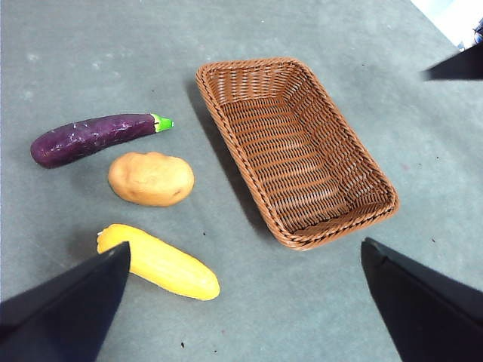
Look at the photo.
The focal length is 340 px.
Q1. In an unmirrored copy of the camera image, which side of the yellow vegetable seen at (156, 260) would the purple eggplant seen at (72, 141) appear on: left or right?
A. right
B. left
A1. B

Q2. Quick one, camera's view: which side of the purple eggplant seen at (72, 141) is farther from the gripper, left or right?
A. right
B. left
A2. B

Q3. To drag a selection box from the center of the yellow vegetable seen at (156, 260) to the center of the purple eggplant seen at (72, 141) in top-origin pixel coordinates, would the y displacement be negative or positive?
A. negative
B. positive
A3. A

